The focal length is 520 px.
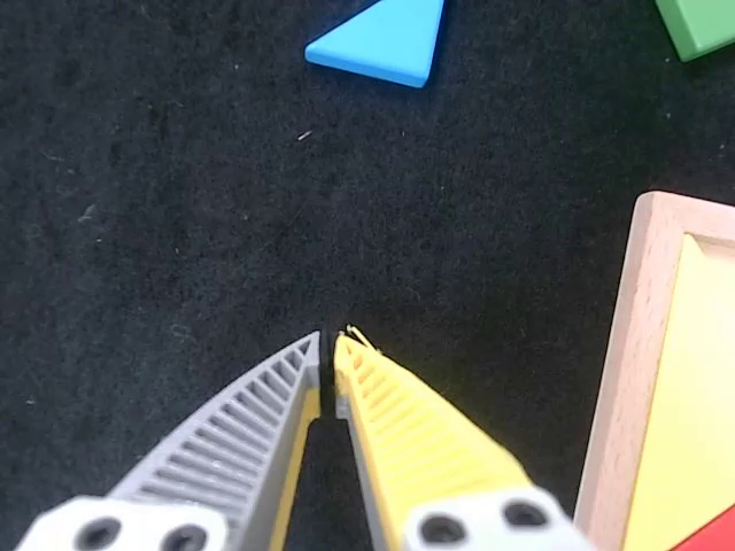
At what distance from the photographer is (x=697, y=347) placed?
142 mm

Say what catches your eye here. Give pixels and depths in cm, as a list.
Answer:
- light blue triangle [385,41]: 13.9 cm

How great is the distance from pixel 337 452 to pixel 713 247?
4.60 inches

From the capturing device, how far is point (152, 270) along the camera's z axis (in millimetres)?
140

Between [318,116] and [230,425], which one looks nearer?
[230,425]

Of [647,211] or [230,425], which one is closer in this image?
[230,425]

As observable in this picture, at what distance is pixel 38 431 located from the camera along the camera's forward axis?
137mm

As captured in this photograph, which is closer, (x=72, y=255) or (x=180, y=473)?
(x=180, y=473)

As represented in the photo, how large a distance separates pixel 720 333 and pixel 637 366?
26 mm

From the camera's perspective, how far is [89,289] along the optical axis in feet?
0.455

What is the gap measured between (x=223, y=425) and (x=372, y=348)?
0.054 m

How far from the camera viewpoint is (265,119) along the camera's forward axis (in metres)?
0.143

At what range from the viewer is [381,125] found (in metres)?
0.144

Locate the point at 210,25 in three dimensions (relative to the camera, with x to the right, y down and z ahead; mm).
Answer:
(-39, -66, 142)

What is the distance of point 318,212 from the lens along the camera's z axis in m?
0.143

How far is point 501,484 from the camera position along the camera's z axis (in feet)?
0.263

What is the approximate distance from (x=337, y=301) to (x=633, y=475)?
0.296ft

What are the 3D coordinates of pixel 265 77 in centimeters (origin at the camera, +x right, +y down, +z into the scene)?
(-2.4, -5.2, 14.3)
